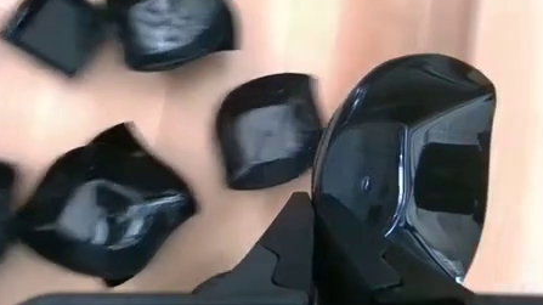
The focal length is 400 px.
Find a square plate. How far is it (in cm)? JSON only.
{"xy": [57, 24], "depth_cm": 30.4}
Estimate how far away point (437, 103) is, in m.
0.131
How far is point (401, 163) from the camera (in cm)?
12.3
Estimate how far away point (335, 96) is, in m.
0.352
